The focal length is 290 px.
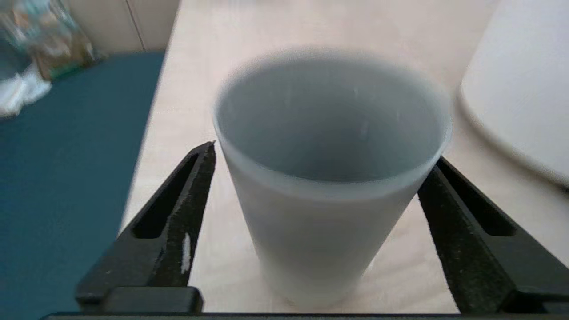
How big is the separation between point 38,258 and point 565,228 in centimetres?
63.1

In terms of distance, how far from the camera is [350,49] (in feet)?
1.094

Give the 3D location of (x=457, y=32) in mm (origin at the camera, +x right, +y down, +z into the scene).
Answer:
(219, -165, 361)

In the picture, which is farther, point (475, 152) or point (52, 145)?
point (52, 145)

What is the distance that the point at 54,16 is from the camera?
809 mm

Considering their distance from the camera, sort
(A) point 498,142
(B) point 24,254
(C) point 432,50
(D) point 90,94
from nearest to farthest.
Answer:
(A) point 498,142
(C) point 432,50
(B) point 24,254
(D) point 90,94

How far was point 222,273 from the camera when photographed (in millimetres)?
158

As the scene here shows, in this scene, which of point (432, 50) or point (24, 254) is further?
point (24, 254)

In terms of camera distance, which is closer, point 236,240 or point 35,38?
point 236,240

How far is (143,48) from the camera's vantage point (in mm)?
989

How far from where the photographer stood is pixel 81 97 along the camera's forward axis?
0.764 metres

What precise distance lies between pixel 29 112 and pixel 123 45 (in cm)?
37.7

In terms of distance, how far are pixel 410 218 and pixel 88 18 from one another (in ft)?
3.607

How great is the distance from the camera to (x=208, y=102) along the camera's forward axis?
26.6 cm

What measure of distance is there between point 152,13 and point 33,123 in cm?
48.3

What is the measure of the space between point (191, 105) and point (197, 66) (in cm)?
7.1

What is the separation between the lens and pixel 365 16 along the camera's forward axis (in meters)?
0.405

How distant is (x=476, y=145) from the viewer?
0.223 metres

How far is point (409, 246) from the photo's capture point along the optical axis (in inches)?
6.48

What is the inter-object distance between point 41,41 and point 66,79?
0.109 m

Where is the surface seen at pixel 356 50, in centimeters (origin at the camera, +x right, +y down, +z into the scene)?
(8.3, -12.9, 32.8)

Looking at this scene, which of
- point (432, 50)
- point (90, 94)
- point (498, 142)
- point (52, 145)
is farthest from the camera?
point (90, 94)

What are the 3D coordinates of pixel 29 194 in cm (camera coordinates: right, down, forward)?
(-47.8, 5.7, 54.4)
